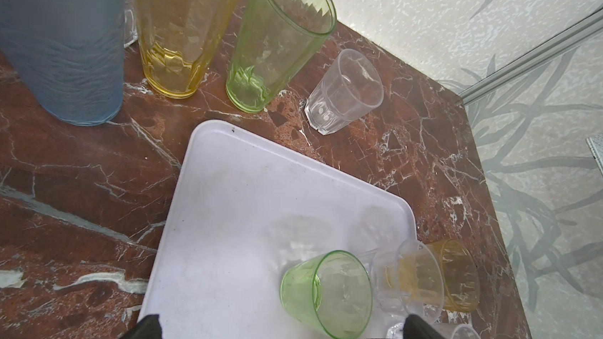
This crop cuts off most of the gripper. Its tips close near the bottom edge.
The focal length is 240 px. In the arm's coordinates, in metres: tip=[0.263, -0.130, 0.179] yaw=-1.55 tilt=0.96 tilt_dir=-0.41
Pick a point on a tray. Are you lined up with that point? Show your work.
Tray: pixel (265, 207)
Going straight down, the gripper lands at: (195, 308)
Error right in the image ~ 0.069 m
Error up in the image ~ 0.104 m
Image right, in the arm's axes = (cos(yaw), sin(yaw)) = (cos(-1.55), sin(-1.55)) = (0.021, -1.000)
Image up, in the arm's axes = (-sin(yaw), cos(yaw)) = (1.000, 0.021)
Move = error right * image right + error up * image up = 0.069 * (0.021, -1.000) + 0.104 * (1.000, 0.021) = (0.105, -0.067) m
Target = tip + move = (0.263, -0.130) + (0.105, -0.067) = (0.368, -0.197) m
Distance to move = sqrt(0.105**2 + (-0.067)**2) = 0.125 m
Lined up (within 0.02 m)? 0.125 >= 0.02, so no
